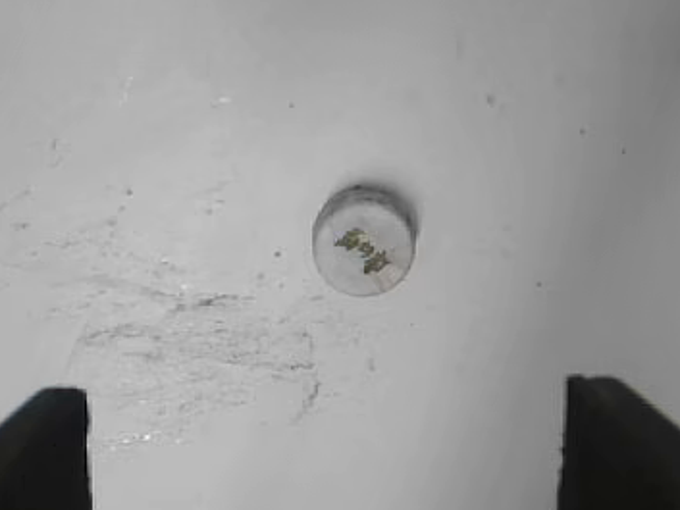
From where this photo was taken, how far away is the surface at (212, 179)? 274 millimeters
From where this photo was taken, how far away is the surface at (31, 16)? 259 millimeters
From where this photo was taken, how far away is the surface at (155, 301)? 288 millimeters
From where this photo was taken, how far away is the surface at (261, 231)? 279 millimeters
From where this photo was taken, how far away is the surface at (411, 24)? 258 millimeters
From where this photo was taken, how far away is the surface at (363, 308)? 287 millimeters
